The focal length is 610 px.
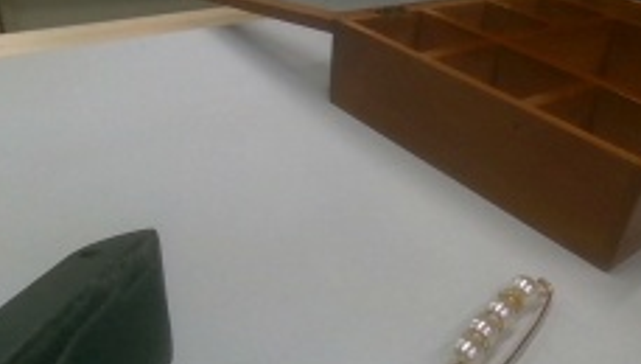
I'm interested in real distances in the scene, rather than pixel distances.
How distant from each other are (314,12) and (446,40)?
79 mm

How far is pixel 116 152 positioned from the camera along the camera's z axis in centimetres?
30.2

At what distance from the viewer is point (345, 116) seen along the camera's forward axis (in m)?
0.353

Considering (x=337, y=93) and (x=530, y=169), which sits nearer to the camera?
(x=530, y=169)

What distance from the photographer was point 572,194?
25.0 cm

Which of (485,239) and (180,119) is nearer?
(485,239)

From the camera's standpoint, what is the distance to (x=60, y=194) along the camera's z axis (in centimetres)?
27.1

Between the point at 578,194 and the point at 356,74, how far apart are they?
145 mm

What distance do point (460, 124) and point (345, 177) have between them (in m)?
0.061

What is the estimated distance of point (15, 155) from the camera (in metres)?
0.295

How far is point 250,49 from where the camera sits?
42.7 cm

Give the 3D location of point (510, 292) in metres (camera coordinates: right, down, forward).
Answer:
(0.075, 0.043, 0.230)

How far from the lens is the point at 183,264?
237mm

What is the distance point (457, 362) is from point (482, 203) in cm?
10.6

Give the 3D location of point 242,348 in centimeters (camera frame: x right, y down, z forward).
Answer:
(-2.6, 5.5, 20.2)

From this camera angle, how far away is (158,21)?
1.631 ft

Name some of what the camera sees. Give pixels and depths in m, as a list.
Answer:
- brooch [499,343]: 0.211 m

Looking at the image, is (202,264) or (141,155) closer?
(202,264)
